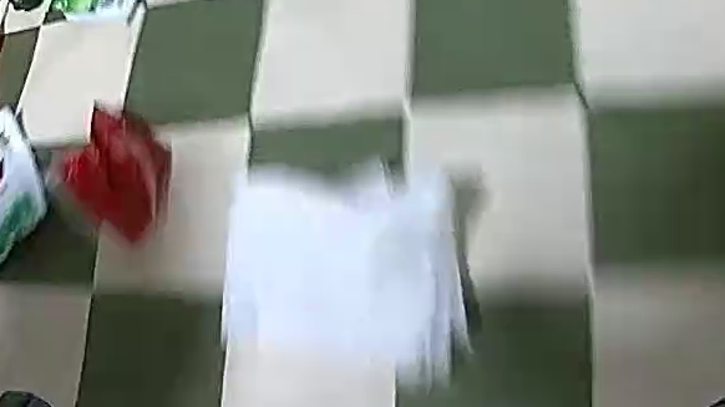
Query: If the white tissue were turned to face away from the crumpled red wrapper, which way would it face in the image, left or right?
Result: right
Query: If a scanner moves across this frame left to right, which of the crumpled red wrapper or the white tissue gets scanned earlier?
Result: the crumpled red wrapper
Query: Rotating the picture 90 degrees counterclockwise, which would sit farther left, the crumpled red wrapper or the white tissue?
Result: the crumpled red wrapper
